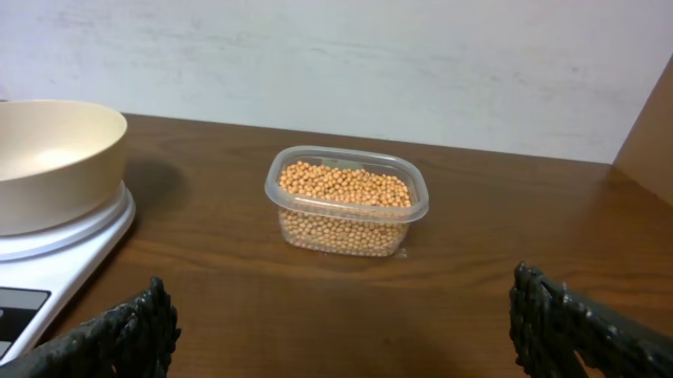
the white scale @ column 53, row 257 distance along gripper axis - 15.3cm
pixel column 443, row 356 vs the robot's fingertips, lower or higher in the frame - Lower
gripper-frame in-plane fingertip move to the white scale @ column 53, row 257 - Left 22.9cm / down 9.5cm
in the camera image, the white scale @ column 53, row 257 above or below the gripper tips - Above
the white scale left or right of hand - Left
